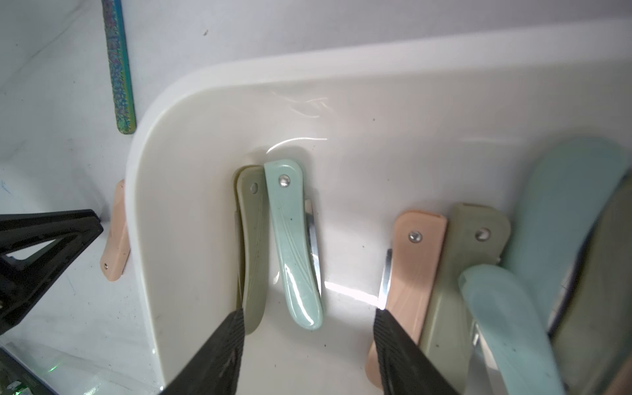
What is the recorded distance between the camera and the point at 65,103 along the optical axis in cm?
18.5

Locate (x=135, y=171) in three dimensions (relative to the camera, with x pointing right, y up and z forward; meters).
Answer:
(-0.063, 0.009, 0.081)

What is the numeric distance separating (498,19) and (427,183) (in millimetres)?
66

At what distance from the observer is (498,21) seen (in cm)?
8.9

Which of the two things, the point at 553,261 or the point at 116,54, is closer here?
the point at 553,261

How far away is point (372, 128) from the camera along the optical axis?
111 mm

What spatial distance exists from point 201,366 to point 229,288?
72 millimetres

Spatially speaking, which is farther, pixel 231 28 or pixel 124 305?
pixel 124 305

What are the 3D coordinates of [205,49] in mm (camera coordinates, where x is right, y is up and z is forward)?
(-62, 84, 134)

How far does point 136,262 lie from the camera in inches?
3.60

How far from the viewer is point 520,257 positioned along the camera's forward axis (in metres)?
0.095

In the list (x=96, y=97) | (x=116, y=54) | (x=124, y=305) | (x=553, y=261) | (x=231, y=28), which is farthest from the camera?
(x=124, y=305)

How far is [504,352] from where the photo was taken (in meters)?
0.094

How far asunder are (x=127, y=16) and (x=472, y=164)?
0.224 meters

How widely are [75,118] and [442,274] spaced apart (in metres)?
0.287

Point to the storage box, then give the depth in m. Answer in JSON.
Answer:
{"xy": [164, 144], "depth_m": 0.081}

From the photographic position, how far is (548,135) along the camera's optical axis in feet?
0.293

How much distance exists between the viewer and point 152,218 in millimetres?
90
